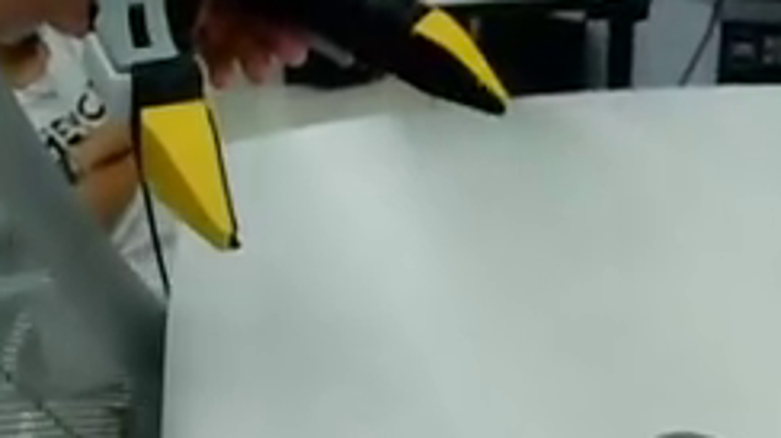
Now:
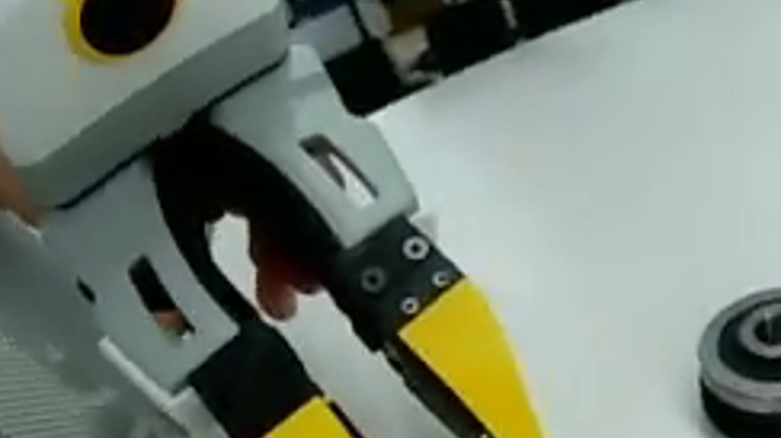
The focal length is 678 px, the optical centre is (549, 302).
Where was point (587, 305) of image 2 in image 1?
[537, 392]
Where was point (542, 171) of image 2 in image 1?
[509, 247]
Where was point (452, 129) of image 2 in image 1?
[428, 167]
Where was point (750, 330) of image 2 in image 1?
out of view
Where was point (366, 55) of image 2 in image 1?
hidden
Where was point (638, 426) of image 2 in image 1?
out of view
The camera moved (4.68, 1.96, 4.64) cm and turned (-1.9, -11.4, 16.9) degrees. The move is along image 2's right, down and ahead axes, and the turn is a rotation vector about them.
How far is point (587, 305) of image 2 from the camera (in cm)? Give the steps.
In image 1: (537, 392)
Lens distortion: small
With the camera's turn undone = (537, 392) rotated by (1.9, 11.4, -16.9) degrees = (695, 351)
Parallax in x = 695 - 587 = 108 px
Pixels from centre = 695 - 549 = 146 px
Depth = (focal length × move right - pixels from centre × move ahead) / parallax = (678 × 4.68 - 146 × 4.64) / 108 = (3173.04 - 677.44) / 108 = 2495.6 / 108 = 23.1 cm
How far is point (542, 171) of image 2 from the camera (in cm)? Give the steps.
In image 1: (509, 247)
Lens distortion: small
With the camera's turn undone = (509, 247) rotated by (1.9, 11.4, -16.9) degrees = (625, 218)
Parallax in x = 625 - 542 = 83 px
Pixels from centre = 625 - 549 = 76 px
Depth = (focal length × move right - pixels from centre × move ahead) / parallax = (678 × 4.68 - 76 × 4.64) / 83 = (3173.04 - 352.64) / 83 = 2820.4 / 83 = 34.0 cm
